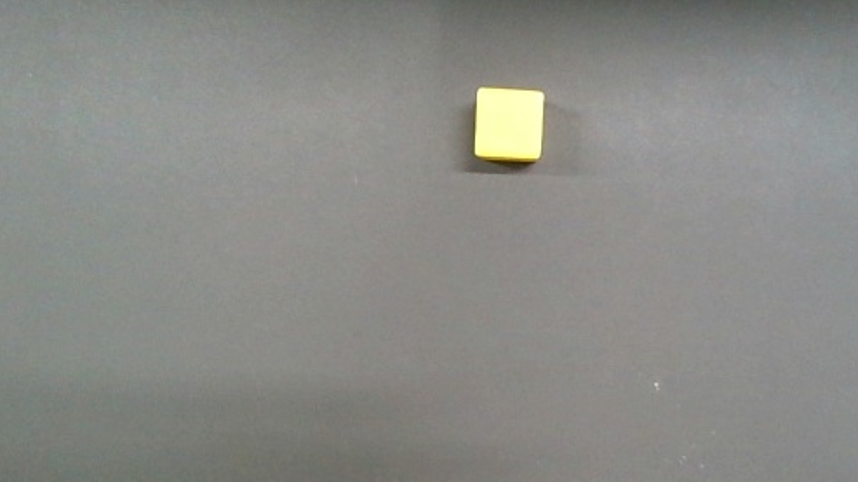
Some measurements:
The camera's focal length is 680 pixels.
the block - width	2.1 inches
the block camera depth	20.0 inches
